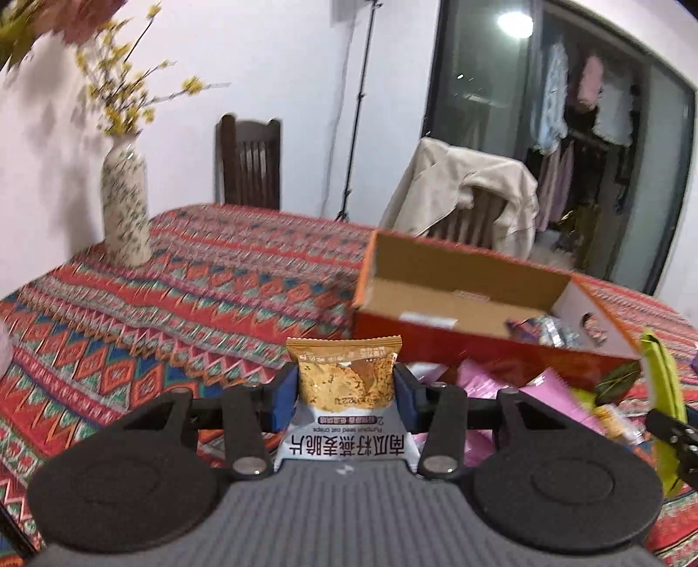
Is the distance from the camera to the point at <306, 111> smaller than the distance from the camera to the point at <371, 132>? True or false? True
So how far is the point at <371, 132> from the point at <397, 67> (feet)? 1.4 feet
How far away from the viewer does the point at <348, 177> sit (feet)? 5.8 feet
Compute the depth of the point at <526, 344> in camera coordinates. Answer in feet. 0.8 feet
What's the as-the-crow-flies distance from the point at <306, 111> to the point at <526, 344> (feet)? 4.5 feet
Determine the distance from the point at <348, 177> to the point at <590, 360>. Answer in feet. 5.6 feet
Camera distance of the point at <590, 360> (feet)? 0.8 feet
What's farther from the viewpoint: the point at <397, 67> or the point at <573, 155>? The point at <573, 155>
